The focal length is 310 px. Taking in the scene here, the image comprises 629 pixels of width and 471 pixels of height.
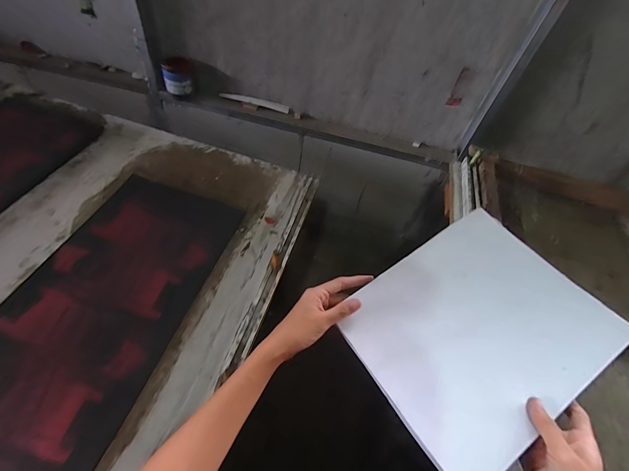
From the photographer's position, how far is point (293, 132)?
3.989 feet

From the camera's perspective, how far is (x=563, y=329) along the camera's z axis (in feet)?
1.187

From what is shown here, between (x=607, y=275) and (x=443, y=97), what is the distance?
2.302ft

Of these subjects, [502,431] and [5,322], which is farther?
[5,322]

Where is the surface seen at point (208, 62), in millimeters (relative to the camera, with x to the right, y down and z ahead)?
(-388, -634, 1111)

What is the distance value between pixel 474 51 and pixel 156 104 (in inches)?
45.48

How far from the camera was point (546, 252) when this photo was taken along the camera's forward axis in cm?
67.7

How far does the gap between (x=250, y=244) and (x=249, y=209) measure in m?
0.098

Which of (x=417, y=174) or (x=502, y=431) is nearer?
(x=502, y=431)

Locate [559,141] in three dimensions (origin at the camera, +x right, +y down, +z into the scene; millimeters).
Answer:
(861, -334, 1105)

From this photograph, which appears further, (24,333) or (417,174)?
(417,174)

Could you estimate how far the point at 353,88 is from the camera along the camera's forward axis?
1.100 meters

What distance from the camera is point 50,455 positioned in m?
0.415

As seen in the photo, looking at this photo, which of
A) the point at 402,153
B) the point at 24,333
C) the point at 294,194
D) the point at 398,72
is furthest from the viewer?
the point at 402,153

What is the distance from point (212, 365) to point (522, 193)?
0.800m

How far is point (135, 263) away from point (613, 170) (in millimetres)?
1508

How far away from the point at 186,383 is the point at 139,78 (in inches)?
46.71

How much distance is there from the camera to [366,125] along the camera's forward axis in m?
1.189

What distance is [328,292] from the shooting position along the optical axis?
388 mm

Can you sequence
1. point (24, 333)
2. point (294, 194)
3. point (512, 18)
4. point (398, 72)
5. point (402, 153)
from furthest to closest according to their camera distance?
point (402, 153), point (398, 72), point (512, 18), point (294, 194), point (24, 333)

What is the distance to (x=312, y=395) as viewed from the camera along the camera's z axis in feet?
1.951

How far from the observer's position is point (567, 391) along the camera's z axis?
330mm

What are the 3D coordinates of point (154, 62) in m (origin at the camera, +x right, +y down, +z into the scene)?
(-0.592, -0.639, 1.118)
